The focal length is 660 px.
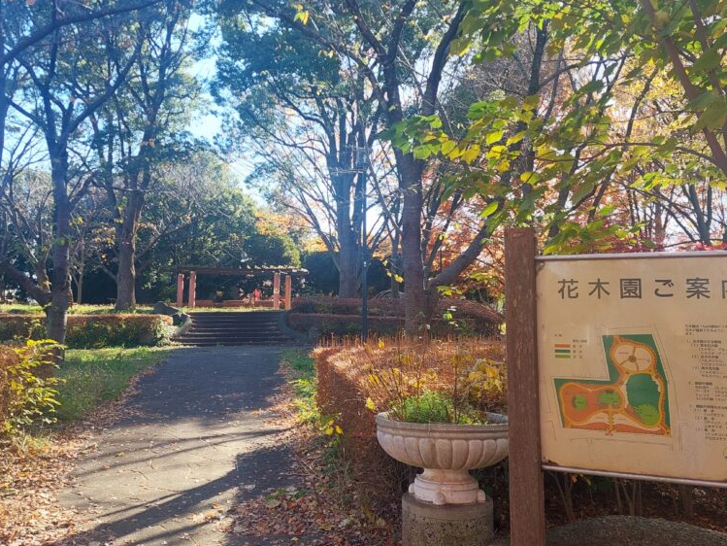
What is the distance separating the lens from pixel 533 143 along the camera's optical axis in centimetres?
427

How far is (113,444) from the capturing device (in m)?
7.34

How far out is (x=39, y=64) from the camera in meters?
11.7

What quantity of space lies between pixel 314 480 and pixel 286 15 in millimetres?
7414

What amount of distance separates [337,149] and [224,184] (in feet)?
37.9

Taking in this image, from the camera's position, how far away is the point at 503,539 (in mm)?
3636

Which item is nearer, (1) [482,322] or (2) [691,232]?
(2) [691,232]

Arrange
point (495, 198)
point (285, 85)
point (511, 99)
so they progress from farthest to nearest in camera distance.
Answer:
point (285, 85) > point (495, 198) > point (511, 99)

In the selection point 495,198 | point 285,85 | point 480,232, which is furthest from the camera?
point 285,85

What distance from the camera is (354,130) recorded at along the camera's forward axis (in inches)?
790

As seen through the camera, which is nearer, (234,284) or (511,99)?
(511,99)

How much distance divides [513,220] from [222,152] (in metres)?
18.9

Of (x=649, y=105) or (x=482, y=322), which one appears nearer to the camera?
(x=649, y=105)

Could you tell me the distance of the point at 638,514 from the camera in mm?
4193

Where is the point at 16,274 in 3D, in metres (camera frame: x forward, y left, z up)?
(10.40, 5.51, -0.02)

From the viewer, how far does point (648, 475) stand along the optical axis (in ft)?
9.12

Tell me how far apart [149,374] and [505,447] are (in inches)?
429

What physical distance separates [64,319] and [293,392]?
4490 millimetres

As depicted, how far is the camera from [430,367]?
219 inches

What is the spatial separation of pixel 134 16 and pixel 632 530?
11.2 meters

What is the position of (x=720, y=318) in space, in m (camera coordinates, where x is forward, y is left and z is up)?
(2.69, -1.43, -0.18)

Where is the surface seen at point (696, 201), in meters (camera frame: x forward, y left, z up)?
(14.65, -7.33, 1.58)

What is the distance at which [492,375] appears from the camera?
423cm
